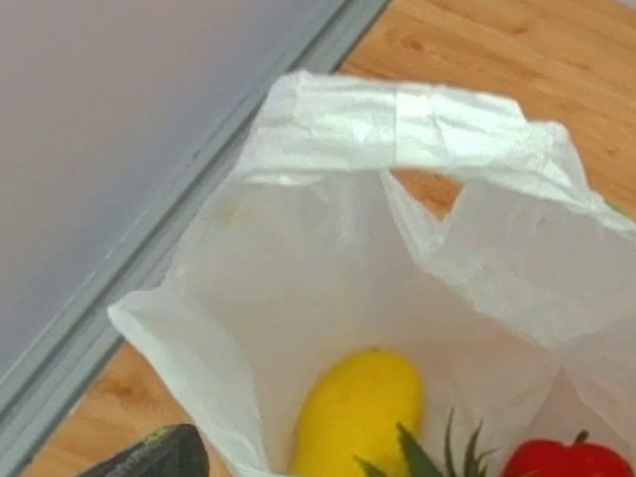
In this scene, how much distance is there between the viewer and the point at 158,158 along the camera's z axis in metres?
0.68

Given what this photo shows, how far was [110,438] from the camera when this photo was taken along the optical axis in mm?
548

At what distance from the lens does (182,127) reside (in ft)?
2.28

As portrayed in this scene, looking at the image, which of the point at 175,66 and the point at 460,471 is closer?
the point at 460,471

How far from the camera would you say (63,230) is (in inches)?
23.91

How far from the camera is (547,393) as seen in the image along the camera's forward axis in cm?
46.9

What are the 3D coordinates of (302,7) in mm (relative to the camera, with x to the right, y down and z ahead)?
(-8, -175, 804)

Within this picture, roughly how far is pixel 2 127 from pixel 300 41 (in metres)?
0.34

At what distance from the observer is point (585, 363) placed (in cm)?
43.8

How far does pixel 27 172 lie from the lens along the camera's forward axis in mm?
549

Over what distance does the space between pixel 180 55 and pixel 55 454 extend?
0.25 meters

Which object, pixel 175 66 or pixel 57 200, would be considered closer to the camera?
pixel 57 200

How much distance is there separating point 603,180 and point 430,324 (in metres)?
0.28

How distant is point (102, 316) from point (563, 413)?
0.973 feet

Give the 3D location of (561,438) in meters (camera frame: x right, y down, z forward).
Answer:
(0.120, 0.098, 0.482)

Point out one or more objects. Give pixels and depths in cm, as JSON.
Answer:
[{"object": "green pineapple crown", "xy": [439, 462], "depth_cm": 49.0}, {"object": "yellow mango", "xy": [358, 416], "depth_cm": 47.1}]

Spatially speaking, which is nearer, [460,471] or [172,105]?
[460,471]

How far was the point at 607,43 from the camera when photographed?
0.79m
